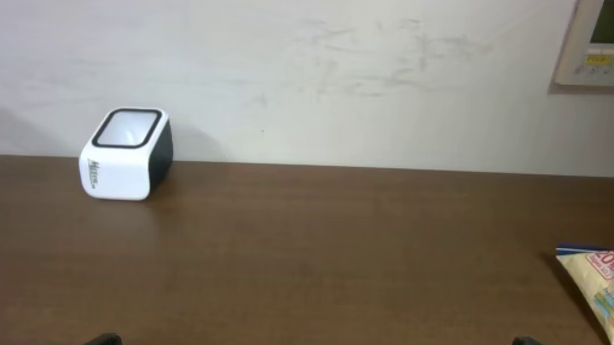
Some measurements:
how wide would u say the scanner is
Measure in inches.
Answer:
Around 4.7 in.
Depth of the scanner from the viewer? Measure in inches.
Answer:
Around 19.3 in.
